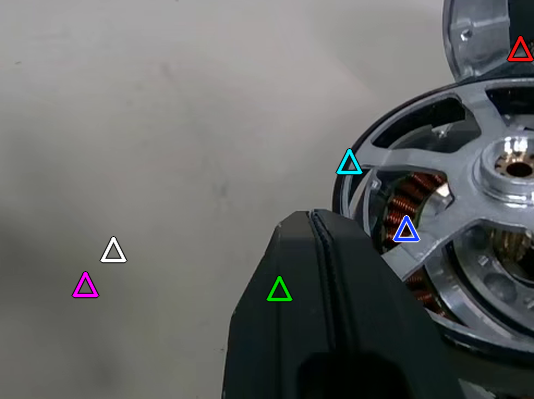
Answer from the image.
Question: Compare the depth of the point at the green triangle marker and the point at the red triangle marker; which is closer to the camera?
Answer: point at the green triangle marker

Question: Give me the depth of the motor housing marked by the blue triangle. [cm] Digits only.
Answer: 10

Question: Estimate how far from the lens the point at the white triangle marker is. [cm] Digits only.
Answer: 12

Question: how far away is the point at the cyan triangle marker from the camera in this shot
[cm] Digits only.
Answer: 11

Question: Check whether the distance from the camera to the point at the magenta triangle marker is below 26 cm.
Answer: yes

